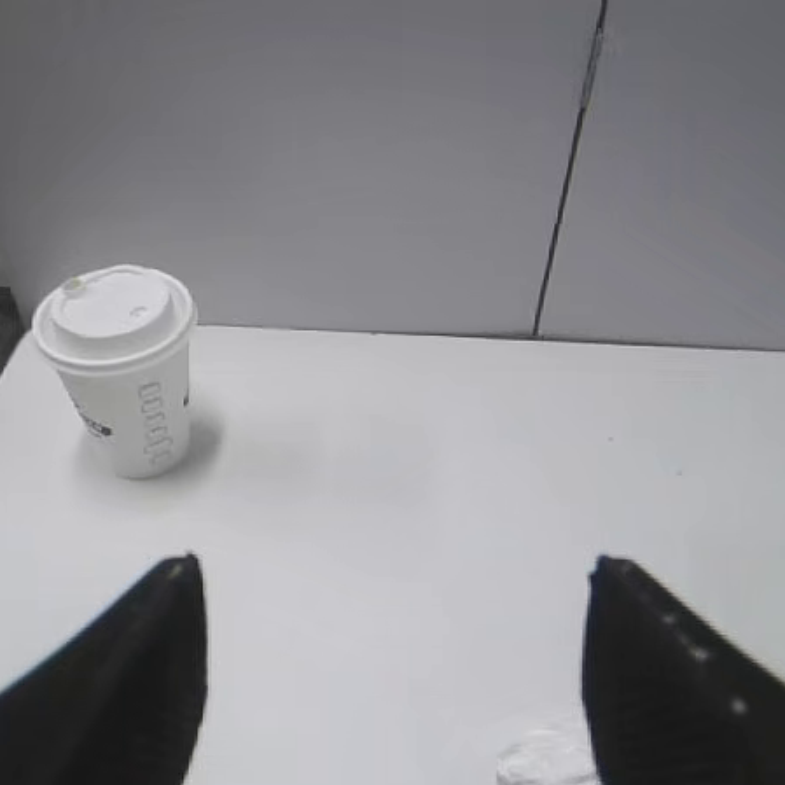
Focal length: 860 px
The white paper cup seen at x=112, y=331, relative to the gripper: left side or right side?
left
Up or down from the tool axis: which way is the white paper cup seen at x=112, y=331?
down
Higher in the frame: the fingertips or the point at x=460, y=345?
the point at x=460, y=345
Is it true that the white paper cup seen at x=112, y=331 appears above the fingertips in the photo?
yes
